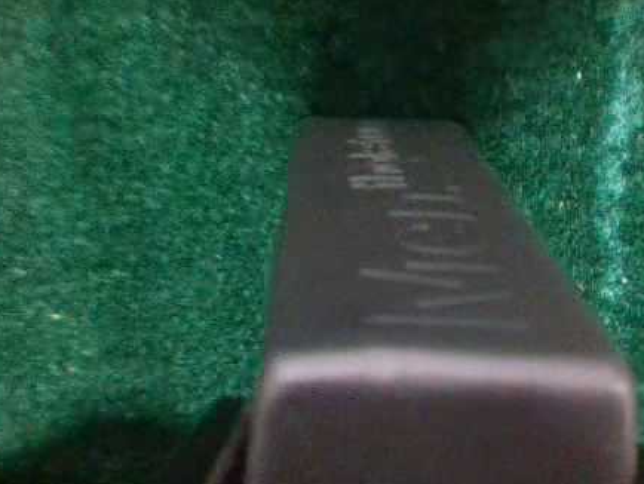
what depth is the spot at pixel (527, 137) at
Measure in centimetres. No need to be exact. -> That's 19 cm.
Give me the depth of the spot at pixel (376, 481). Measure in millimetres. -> 80 mm from the camera.
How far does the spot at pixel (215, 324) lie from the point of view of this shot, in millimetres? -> That's 200 mm.
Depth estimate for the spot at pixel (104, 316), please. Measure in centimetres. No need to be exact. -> It's 20 cm away.
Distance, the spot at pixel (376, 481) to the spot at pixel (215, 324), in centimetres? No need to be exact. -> Somewhere around 12 cm.
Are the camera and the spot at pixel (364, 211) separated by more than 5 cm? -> Yes
